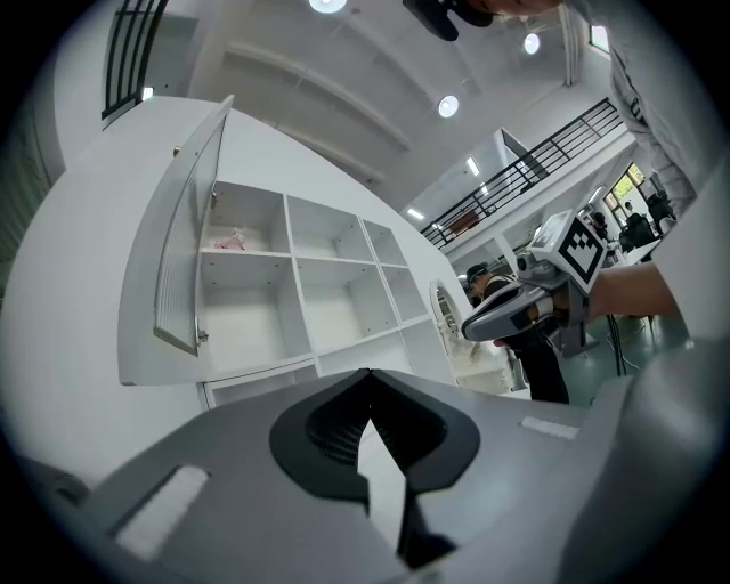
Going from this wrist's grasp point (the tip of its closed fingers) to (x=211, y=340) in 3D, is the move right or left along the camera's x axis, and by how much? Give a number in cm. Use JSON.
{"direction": "left", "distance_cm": 51.4}

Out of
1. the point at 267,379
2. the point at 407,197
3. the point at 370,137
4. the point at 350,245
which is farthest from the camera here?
the point at 407,197

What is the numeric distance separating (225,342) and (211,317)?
99 mm

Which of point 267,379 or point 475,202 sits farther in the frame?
point 475,202

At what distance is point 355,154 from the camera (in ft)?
13.342

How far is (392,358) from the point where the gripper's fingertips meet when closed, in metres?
0.892

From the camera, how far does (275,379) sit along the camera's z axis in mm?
528

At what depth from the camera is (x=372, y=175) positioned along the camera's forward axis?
479.7 cm

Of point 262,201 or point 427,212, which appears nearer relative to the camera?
point 262,201

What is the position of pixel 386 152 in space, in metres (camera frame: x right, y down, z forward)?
(0.538, -3.943, 4.207)

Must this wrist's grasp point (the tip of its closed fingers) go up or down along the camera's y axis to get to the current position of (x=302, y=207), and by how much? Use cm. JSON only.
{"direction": "up", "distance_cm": 42.4}

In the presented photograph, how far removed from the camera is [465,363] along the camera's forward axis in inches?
48.18

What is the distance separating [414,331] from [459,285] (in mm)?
1773

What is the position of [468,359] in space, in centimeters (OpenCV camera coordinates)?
(82.6, 59.0, 123.5)

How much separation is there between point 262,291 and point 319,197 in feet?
2.833

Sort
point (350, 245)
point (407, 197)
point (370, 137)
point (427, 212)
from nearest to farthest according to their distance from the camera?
point (350, 245) → point (370, 137) → point (407, 197) → point (427, 212)

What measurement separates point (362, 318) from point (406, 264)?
16.60 inches

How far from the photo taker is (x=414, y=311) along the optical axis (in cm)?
97.1

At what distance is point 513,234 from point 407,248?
384.1cm

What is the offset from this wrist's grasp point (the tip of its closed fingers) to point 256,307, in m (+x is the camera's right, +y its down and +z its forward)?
(-0.427, 0.019, 0.470)

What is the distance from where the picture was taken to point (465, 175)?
182.58 inches

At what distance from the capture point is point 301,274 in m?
0.647

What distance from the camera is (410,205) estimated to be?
5373mm

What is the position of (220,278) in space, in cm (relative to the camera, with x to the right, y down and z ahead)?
(-48.3, -3.1, 46.6)

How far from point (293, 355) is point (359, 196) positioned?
156.4 centimetres

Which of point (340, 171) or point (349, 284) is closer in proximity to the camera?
point (349, 284)

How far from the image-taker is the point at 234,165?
75.6 centimetres
